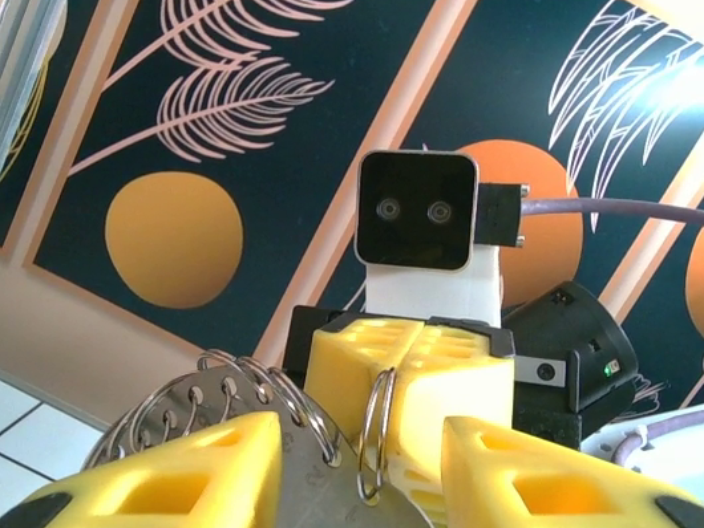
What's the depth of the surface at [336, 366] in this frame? Approximately 12.1 centimetres.
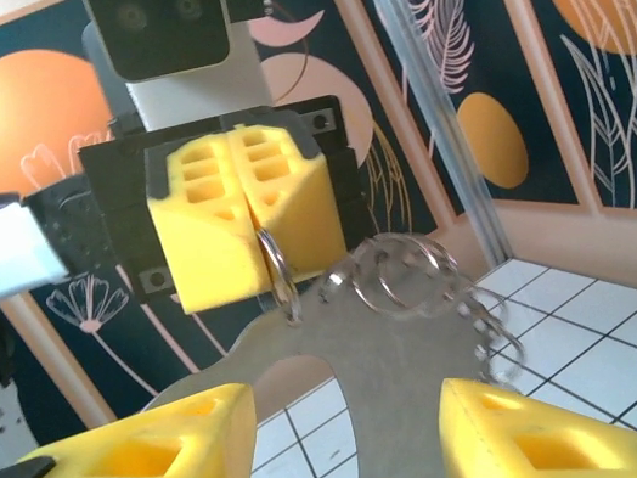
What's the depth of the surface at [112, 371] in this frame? Approximately 78.9 centimetres.
